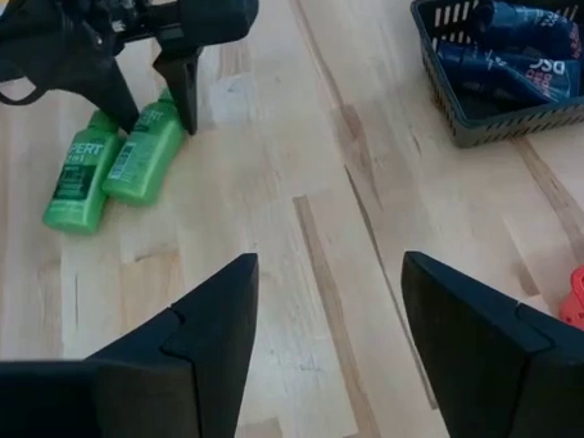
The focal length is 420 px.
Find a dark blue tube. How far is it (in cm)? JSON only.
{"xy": [508, 77], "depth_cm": 28.9}
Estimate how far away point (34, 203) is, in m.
0.33
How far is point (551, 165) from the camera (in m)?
0.29
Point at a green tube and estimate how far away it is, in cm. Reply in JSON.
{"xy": [72, 215], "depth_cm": 29.1}
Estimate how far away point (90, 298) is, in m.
0.29
